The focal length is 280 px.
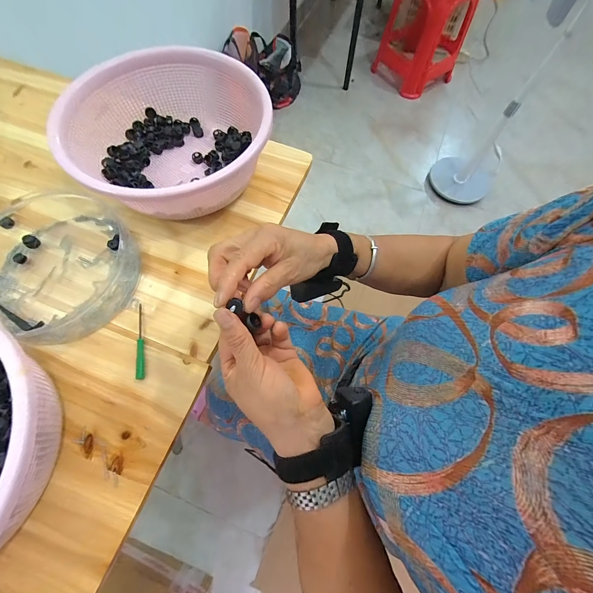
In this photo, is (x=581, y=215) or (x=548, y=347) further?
(x=581, y=215)

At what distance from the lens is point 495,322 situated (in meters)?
0.20

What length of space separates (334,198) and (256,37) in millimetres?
1016

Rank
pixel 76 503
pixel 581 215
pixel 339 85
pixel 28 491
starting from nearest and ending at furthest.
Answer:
pixel 581 215
pixel 28 491
pixel 76 503
pixel 339 85

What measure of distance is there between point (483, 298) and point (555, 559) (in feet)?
0.53

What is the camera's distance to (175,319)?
0.37m

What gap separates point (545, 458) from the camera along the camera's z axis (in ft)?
0.45

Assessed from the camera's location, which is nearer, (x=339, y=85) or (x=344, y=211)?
(x=344, y=211)

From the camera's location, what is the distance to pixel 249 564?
35.53 inches

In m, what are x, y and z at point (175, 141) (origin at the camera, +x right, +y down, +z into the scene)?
(-0.205, -0.262, 0.474)

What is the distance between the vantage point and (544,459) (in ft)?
0.45

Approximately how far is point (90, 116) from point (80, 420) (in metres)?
0.44

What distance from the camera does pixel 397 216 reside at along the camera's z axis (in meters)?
1.44

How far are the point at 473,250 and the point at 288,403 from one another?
0.837 ft

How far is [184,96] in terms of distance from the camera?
1.515 feet

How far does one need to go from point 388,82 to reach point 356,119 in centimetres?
42.1

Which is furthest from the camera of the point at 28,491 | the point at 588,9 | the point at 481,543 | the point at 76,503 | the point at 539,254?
the point at 588,9

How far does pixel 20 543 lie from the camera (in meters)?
0.28

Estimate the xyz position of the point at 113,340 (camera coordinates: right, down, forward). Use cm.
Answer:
(-23.5, 5.7, 36.0)

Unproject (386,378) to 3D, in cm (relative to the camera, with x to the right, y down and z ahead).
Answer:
(9.1, 8.2, 28.1)

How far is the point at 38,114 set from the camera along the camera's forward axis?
49.5 centimetres

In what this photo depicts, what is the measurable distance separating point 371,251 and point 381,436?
0.20 meters

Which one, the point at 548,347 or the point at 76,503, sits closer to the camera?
the point at 548,347
